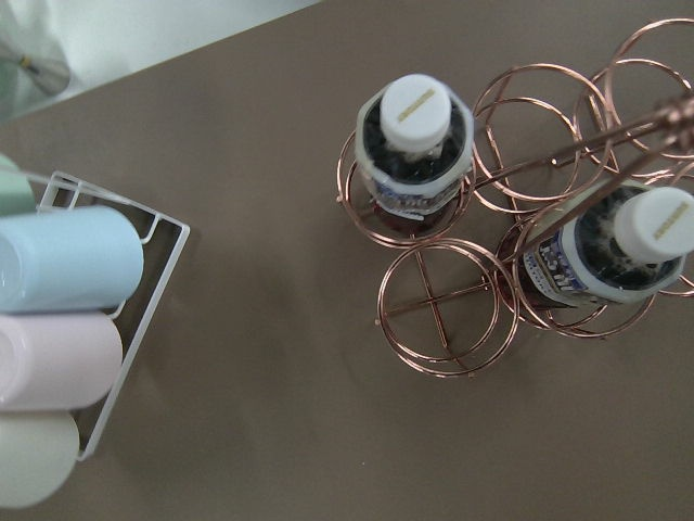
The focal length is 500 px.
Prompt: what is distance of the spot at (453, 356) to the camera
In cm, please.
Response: Roughly 42.2 cm.

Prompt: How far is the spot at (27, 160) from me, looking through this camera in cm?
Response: Roughly 45.6 cm.

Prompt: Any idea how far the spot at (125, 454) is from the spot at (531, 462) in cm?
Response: Roughly 34.7 cm.

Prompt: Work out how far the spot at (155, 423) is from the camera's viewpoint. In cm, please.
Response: Roughly 44.0 cm.

